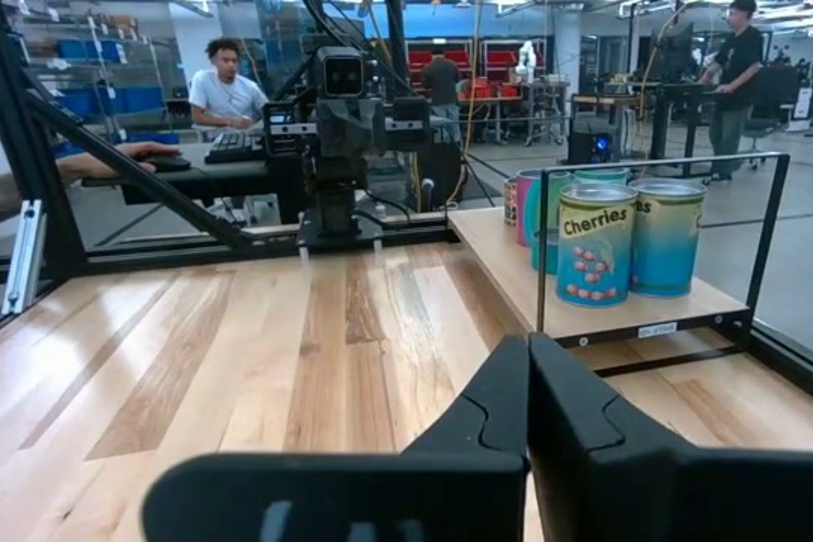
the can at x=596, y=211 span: 0.110 meters
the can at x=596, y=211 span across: 0.063 meters
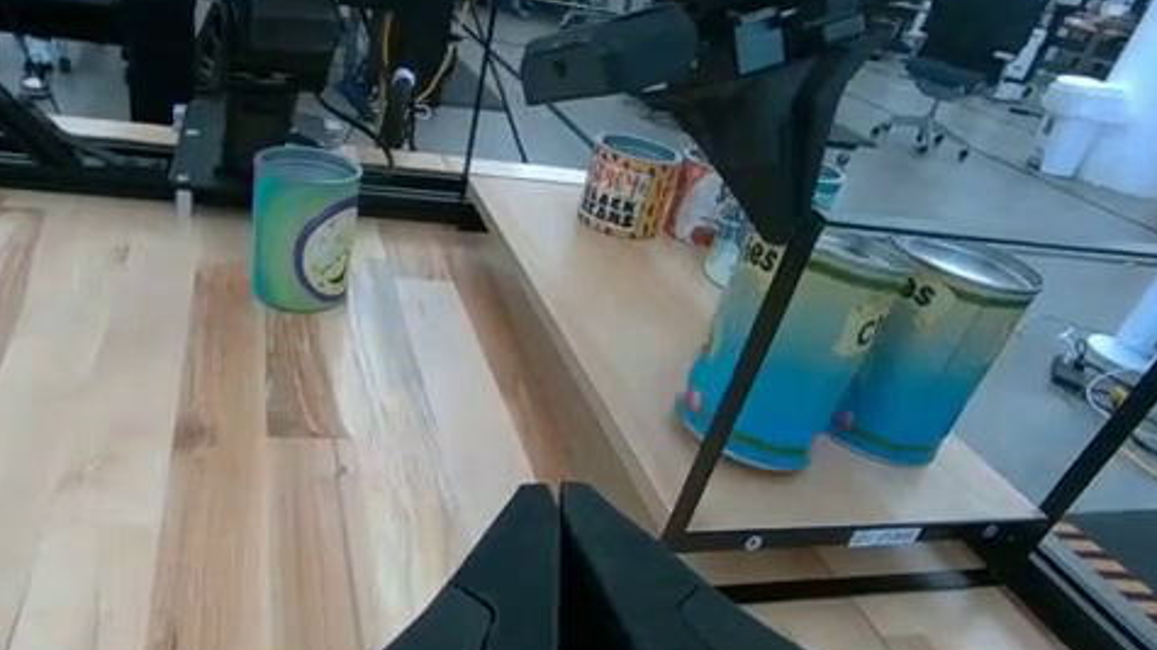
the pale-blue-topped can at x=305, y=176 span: 0.102 meters
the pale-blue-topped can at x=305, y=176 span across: 0.062 meters
